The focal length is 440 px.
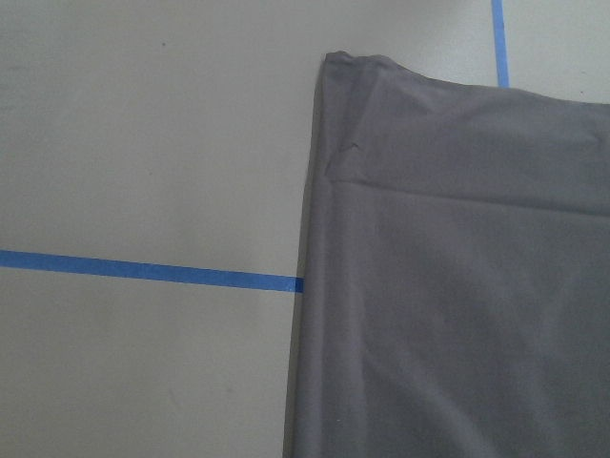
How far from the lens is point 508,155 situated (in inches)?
13.63

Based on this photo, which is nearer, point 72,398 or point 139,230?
point 72,398

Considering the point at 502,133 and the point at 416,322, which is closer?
the point at 416,322

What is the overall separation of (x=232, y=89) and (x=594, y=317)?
31.0cm

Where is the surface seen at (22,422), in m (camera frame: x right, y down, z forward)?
(-0.159, 0.107, 0.247)

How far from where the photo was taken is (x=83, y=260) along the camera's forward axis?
0.276 meters

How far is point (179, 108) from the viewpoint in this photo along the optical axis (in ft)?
1.029

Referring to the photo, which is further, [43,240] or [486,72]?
[486,72]

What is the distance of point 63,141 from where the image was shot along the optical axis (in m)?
0.294

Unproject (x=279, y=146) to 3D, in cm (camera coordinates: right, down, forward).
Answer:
(-1.8, -6.1, 31.8)

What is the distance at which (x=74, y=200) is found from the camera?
0.285 metres

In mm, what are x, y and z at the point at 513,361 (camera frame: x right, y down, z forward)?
(141, 88, 300)

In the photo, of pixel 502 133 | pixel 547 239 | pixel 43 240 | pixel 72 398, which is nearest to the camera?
pixel 72 398

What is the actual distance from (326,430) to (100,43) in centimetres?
30.6

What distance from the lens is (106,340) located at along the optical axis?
0.266 metres

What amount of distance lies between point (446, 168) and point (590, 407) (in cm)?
19.1

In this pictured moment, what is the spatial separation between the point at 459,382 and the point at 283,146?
200 mm

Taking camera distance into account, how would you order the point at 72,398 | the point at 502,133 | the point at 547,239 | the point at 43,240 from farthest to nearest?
the point at 502,133 → the point at 547,239 → the point at 43,240 → the point at 72,398

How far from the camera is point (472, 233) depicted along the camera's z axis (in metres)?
0.322

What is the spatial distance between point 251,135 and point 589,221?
0.870ft

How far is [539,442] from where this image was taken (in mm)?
288

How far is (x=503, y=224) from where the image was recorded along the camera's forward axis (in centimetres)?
32.8

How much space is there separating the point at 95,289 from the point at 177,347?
62mm
